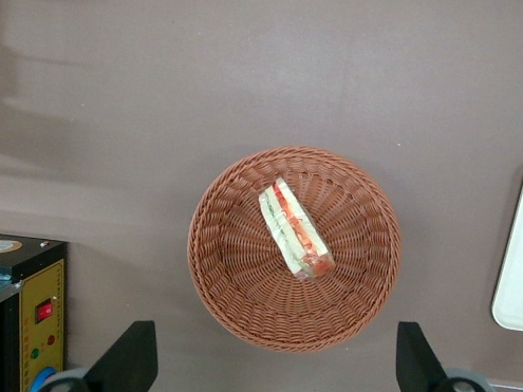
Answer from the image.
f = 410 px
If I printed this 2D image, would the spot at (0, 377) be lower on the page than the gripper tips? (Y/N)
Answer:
Y.
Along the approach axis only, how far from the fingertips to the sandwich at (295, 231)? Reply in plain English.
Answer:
In the gripper's forward direction, the gap from the tips to the sandwich at (295, 231) measures 35 cm.
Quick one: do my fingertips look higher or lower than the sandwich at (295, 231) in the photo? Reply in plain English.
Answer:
The fingertips are lower in the photo.
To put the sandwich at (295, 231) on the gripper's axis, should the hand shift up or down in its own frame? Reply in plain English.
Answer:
In the end effector's frame, pointing straight at the sandwich at (295, 231) requires the gripper to move down.
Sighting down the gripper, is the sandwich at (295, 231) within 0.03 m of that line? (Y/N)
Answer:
N
